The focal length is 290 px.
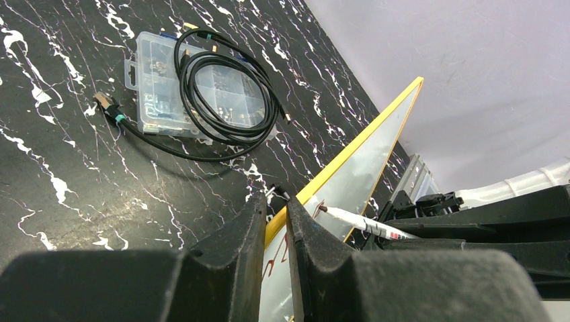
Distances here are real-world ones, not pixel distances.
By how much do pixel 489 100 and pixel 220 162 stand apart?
656mm

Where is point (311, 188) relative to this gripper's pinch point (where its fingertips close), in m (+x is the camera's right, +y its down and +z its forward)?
(0.021, -0.003, 0.022)

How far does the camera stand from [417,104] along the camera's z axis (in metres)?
0.779

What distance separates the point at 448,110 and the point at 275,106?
52.8 cm

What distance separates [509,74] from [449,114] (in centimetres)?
14.7

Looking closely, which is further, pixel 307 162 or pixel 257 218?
pixel 307 162

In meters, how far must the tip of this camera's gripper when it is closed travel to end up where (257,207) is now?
0.029

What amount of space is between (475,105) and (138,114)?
0.744 meters

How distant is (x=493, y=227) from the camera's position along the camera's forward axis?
211 mm

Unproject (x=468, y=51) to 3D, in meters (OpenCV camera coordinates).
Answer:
(0.437, -0.259, 0.664)

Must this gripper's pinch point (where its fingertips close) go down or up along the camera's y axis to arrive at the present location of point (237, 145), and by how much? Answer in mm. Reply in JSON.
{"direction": "up", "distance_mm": 44}

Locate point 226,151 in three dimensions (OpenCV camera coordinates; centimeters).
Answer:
(-8.1, -1.9, 43.9)

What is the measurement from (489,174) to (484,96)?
212mm

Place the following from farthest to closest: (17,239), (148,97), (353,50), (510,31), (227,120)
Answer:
1. (353,50)
2. (510,31)
3. (227,120)
4. (148,97)
5. (17,239)

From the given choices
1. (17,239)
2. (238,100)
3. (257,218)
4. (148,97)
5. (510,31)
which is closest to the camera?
(257,218)

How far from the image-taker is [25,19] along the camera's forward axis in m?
0.337

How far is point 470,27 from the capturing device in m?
0.643

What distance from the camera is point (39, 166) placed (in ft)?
0.958

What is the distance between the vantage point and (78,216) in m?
0.297

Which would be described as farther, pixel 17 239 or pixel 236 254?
pixel 17 239

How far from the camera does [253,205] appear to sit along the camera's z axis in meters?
0.124

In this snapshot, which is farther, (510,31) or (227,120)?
(510,31)

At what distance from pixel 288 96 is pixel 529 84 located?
534 millimetres

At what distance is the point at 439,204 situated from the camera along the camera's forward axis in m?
0.484

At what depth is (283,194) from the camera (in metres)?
0.480

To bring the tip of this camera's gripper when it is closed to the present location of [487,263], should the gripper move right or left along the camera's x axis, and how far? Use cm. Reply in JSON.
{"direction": "right", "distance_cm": 2.6}

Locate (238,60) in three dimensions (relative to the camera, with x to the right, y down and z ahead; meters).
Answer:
(-0.064, -0.159, 0.445)
